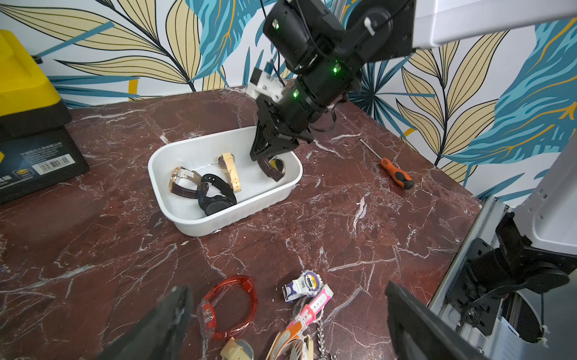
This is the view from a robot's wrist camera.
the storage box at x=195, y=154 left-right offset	Left by 18 centimetres
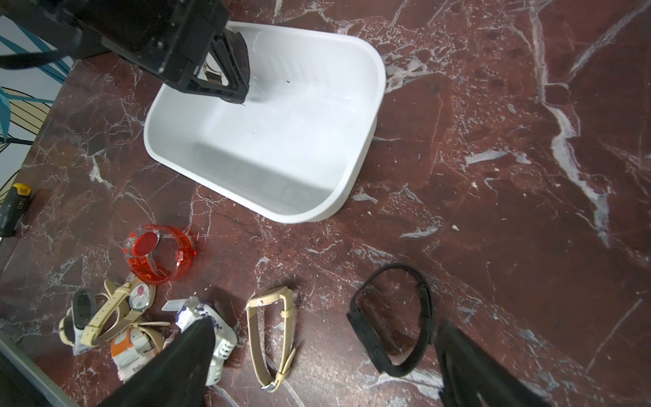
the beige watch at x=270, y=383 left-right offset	Left by 5 centimetres
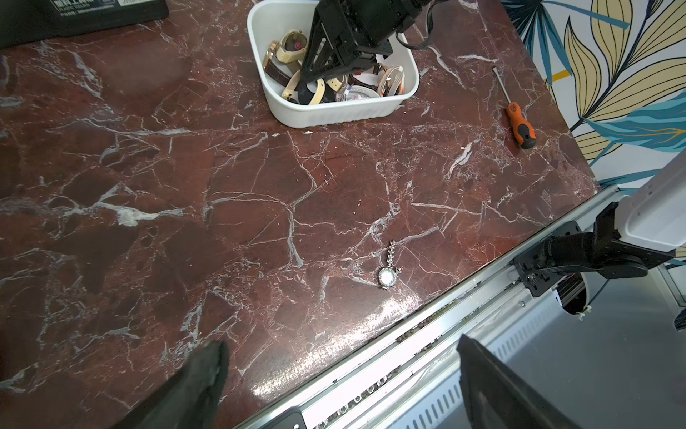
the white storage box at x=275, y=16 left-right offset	Left by 10 centimetres
